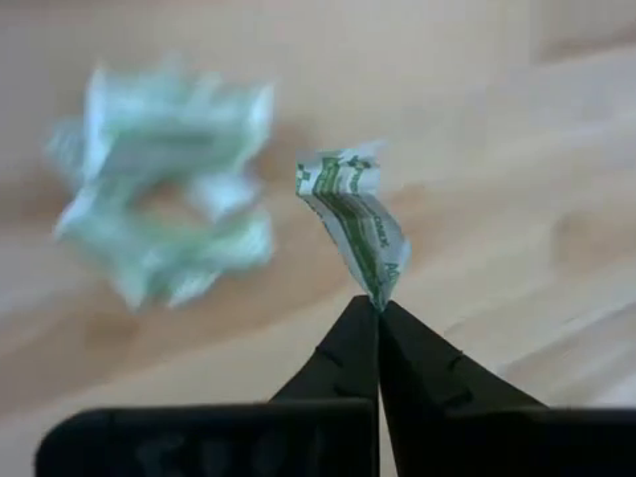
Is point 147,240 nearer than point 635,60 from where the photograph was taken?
Yes

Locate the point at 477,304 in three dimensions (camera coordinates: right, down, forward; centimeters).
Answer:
(9.1, 3.8, 24.0)

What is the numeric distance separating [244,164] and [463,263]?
0.128 m

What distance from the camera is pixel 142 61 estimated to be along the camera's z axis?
15.0 centimetres

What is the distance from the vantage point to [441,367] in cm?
6.8

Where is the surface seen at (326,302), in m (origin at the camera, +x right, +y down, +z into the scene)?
(0.004, 0.030, 0.203)

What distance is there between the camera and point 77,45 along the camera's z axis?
0.143 m

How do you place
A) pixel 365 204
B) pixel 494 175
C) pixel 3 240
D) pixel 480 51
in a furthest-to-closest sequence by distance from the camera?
1. pixel 494 175
2. pixel 480 51
3. pixel 3 240
4. pixel 365 204

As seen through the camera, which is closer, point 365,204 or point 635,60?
point 365,204

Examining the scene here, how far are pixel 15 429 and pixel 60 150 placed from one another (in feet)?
0.356

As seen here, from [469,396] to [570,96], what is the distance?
224 millimetres

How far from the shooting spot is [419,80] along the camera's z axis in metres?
0.189

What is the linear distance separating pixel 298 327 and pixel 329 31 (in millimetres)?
128

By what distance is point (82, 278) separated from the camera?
0.531 ft

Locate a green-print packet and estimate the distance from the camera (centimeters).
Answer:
(358, 225), 11.8 centimeters

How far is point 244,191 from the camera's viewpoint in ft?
0.572

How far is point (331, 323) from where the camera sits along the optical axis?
207mm

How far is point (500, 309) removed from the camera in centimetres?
24.8
